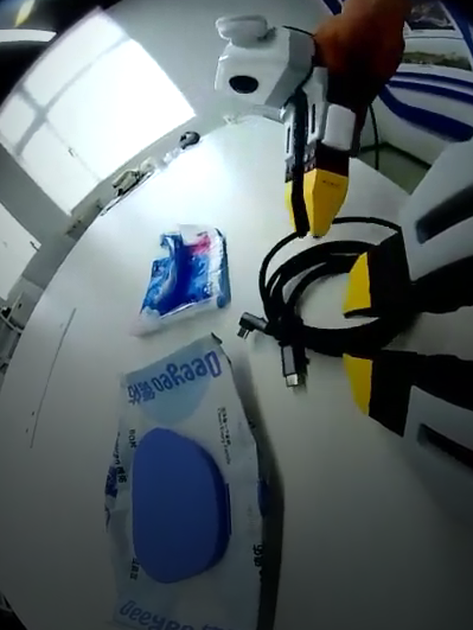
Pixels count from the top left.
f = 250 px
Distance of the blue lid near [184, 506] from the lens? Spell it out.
Eleven centimetres

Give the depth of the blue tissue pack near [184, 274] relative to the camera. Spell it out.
Twenty-five centimetres

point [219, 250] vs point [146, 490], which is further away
Point [219, 250]

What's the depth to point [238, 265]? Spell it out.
Twenty-four centimetres

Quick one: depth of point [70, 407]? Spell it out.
Twenty-four centimetres

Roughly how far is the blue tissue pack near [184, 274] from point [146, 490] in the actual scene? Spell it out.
Twenty centimetres

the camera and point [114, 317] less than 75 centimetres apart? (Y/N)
Y

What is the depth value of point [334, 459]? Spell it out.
Ten centimetres

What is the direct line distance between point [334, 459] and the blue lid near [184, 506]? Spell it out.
Nine centimetres

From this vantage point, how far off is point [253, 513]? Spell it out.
Nine centimetres

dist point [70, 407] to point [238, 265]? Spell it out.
Twenty-six centimetres

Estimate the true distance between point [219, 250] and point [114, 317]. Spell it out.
Seventeen centimetres

